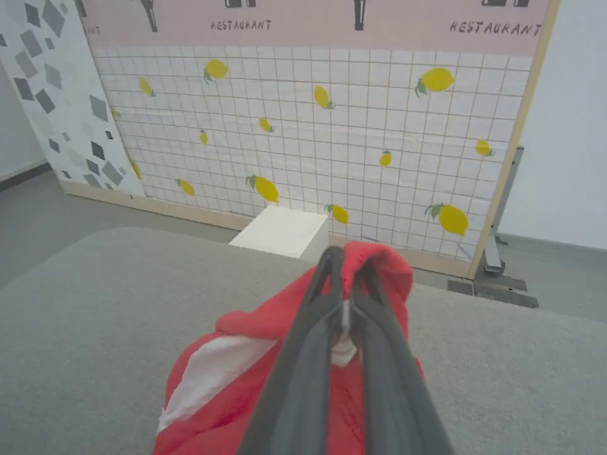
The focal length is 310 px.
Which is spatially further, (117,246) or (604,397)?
(117,246)

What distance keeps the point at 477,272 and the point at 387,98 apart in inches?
22.76

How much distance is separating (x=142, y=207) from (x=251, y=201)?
0.584 metres

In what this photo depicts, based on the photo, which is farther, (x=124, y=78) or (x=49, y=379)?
(x=124, y=78)

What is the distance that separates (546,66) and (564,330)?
27.61 inches

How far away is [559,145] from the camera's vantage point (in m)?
0.780

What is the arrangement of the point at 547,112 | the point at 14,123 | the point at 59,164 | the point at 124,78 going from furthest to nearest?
the point at 14,123
the point at 59,164
the point at 124,78
the point at 547,112

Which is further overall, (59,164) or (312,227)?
(59,164)

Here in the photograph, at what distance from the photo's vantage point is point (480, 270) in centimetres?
90.6

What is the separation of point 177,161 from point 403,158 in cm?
80.1

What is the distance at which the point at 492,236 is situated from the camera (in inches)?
38.54

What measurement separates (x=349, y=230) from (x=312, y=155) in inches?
10.61

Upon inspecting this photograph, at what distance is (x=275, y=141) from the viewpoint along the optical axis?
94.6 cm

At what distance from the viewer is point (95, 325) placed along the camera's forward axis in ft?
1.313

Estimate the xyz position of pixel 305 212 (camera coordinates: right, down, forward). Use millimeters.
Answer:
(8, -51, 1044)

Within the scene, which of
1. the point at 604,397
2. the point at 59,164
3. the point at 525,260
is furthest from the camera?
the point at 59,164

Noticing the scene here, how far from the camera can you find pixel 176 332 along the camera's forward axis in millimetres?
379

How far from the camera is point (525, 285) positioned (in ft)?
2.798

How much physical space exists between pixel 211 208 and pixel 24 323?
836 mm

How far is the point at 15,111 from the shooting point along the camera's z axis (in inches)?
64.75

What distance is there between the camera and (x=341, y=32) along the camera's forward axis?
0.716 metres

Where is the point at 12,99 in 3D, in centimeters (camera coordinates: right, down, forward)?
(-145.8, -64.4, 162.0)

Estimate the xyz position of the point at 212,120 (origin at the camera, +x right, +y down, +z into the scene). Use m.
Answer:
(-0.285, -0.336, 1.001)
